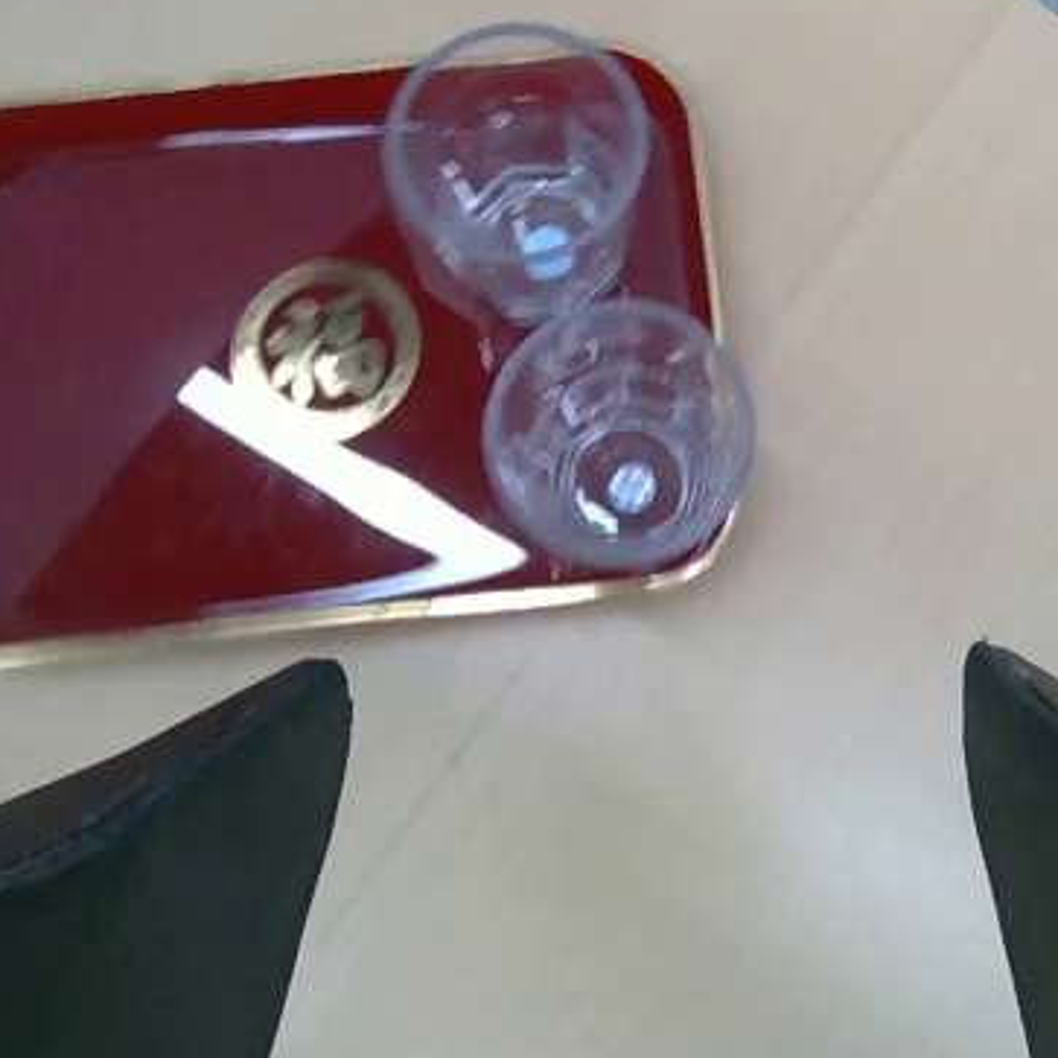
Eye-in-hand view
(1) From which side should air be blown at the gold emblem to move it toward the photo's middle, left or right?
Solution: left
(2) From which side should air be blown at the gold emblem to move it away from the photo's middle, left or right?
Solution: right
